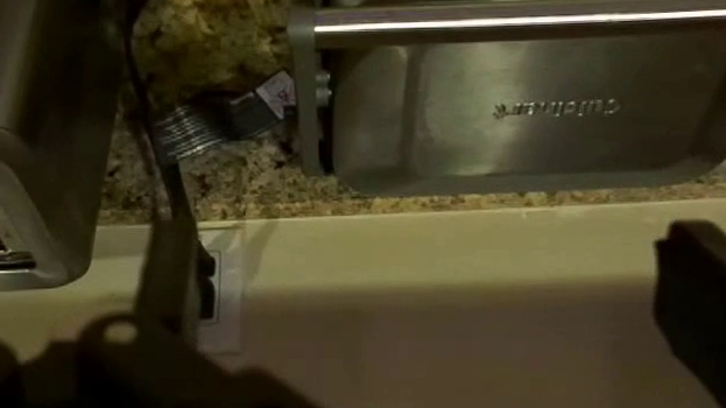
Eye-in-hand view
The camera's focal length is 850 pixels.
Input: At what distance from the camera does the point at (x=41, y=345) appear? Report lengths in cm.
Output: 64.5
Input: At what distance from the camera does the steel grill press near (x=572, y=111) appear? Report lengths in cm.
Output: 55.7
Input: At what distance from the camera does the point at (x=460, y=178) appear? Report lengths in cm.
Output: 61.0
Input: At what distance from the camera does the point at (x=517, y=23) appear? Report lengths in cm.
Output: 42.7
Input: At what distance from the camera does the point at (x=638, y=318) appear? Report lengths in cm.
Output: 67.8
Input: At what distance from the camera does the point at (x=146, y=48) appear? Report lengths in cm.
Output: 68.5
